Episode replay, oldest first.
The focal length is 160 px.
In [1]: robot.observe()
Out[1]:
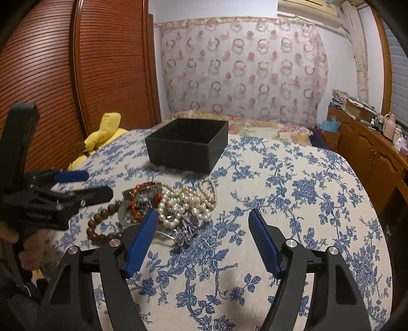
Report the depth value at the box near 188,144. roughly 24.6 cm
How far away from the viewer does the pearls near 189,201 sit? roughly 19.0 cm
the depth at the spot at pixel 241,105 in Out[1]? roughly 196.4 cm
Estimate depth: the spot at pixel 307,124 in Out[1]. roughly 173.9 cm
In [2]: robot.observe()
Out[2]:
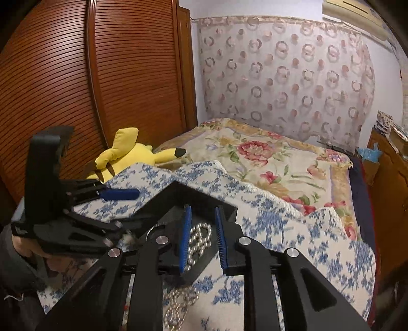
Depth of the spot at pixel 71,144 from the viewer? roughly 61.5 cm
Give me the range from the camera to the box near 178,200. roughly 30.1 cm
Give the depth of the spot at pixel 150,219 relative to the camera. roughly 16.5 cm
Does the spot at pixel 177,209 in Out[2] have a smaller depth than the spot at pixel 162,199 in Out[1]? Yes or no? no
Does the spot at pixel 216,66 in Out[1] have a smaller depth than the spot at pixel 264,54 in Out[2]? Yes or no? no
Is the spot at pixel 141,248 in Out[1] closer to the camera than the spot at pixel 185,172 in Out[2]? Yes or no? yes
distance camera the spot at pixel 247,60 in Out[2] roughly 151.6 cm
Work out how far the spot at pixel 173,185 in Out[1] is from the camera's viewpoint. roughly 24.9 cm
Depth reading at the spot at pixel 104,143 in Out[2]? roughly 80.9 cm
